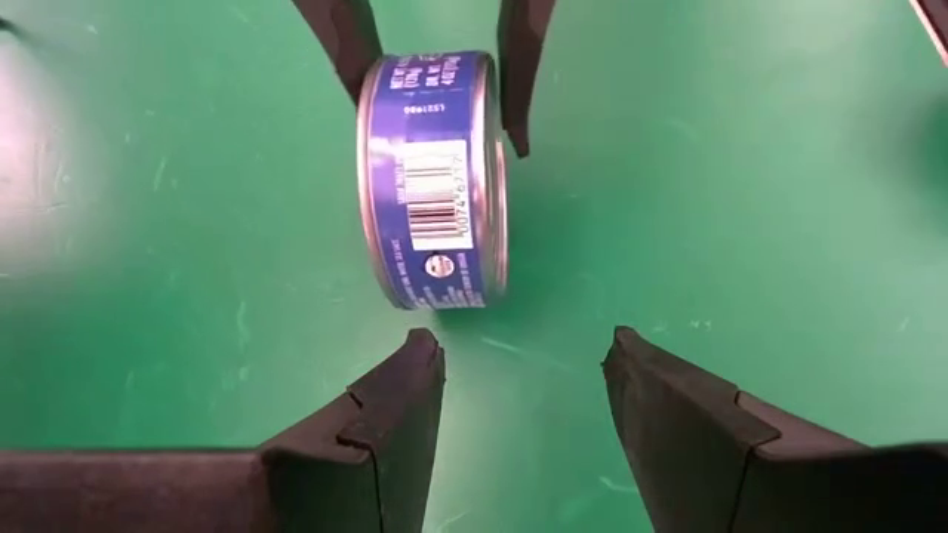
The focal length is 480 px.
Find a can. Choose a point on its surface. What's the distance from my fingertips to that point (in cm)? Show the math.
Where the fingertips would meet: at (523, 354), depth ≈ 11.0 cm
Can: at (430, 145), depth ≈ 12.2 cm
Ahead = object depth - fingertip depth = 12.2 - 11.0 = 1.2 cm
Right of the fingertips ≈ -2.2 cm
Down from the fingertips ≈ -5.1 cm
Straight-line distance = √(ahead² + right² + down²) = √(1.2² + (-2.2)² + (-5.1)²) = 5.7 cm
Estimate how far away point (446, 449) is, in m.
0.173
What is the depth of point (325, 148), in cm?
23.8
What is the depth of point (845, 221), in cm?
18.4
